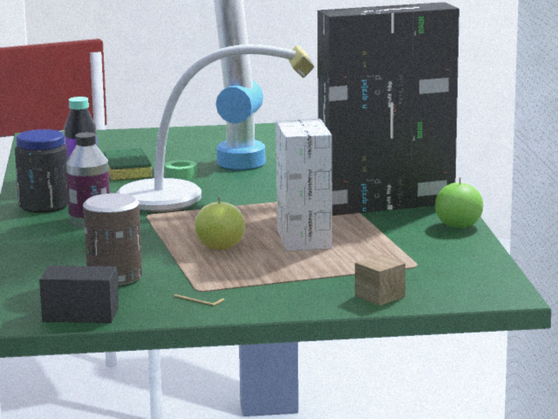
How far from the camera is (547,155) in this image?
2704 millimetres

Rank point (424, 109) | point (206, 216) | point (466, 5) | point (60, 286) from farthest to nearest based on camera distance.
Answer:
point (466, 5) > point (424, 109) > point (206, 216) > point (60, 286)

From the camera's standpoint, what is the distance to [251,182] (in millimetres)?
2493

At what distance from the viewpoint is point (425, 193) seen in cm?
234.5

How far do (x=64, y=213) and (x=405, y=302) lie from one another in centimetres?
63.2

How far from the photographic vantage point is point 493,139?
480.8 centimetres

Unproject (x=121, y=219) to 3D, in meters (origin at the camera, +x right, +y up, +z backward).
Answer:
(-0.206, -0.013, -2.008)

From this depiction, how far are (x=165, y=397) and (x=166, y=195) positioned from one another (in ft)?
4.871

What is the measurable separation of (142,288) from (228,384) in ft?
6.024

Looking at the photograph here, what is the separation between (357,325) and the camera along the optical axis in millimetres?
1920

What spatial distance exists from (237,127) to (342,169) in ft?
1.035

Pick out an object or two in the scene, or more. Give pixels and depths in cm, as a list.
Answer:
- cube (380,279): 195.0 cm

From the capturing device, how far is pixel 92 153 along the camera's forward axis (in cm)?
226.2

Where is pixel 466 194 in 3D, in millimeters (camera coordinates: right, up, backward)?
(272, 22, -2223)

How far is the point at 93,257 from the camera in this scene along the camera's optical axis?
2.029m

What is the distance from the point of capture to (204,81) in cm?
514.5

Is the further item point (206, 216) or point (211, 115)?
point (211, 115)

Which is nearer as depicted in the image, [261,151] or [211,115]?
[261,151]
